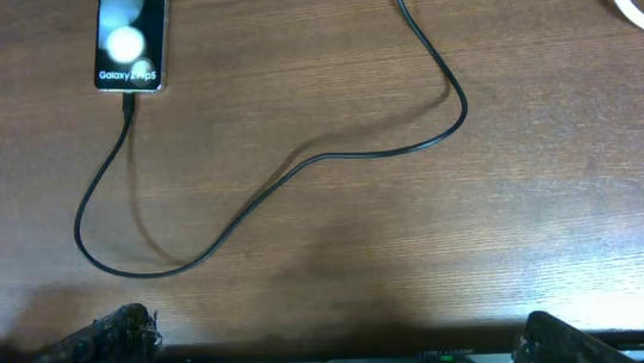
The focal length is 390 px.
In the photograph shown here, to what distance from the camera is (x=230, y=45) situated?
364 mm

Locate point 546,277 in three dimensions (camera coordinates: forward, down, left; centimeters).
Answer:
(30.9, 8.0, -18.6)

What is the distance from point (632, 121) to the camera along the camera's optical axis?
0.299 m

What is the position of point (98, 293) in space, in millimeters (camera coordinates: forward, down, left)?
(384, 109, 217)

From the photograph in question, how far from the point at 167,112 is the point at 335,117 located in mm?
162

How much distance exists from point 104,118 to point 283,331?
267mm

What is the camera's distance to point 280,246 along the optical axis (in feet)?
1.151

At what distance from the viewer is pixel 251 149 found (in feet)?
1.175

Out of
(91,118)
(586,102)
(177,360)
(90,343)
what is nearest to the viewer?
(90,343)

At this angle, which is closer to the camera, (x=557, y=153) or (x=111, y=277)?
(x=557, y=153)

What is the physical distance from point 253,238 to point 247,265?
26 millimetres

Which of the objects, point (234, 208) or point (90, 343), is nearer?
point (90, 343)

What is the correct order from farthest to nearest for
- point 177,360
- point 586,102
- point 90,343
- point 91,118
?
point 91,118
point 177,360
point 586,102
point 90,343

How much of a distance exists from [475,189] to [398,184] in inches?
2.52

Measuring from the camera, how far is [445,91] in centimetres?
32.7

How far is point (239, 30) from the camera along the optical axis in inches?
14.29

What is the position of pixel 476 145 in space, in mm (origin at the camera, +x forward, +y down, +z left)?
(322, -31, -131)

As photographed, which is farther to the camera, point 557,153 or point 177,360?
point 177,360

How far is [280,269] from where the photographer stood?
0.350 meters

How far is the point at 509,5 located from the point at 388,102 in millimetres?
129

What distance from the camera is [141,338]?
92mm

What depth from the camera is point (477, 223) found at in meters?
0.320

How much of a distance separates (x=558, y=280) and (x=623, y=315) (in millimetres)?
56
